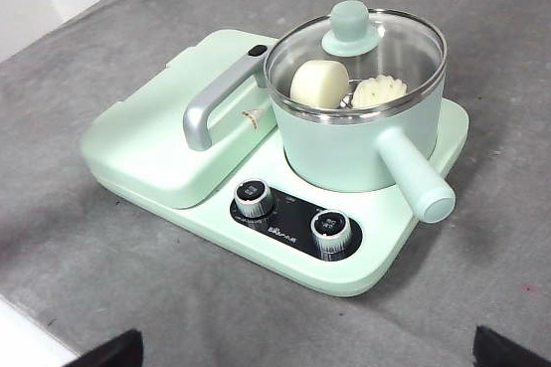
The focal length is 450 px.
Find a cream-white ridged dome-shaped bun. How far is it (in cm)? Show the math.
Location: (380, 91)
Edge pixels: (352, 99), (403, 81)
Apparent size = sqrt((403 - 352)^2 + (99 - 81)^2) = 54 px
Real size: about 4.7 cm
Distance = focal length * real size / apparent size = 450 * 4.7 / 54 = 39.2 cm
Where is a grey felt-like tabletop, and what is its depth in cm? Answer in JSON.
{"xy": [537, 198], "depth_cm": 44.7}
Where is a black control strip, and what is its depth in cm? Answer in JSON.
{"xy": [288, 233], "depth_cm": 39.5}
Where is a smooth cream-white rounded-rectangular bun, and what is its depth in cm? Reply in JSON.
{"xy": [319, 84], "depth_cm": 41.0}
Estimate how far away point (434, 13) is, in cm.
69.1
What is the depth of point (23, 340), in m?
0.43
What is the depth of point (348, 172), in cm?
39.4
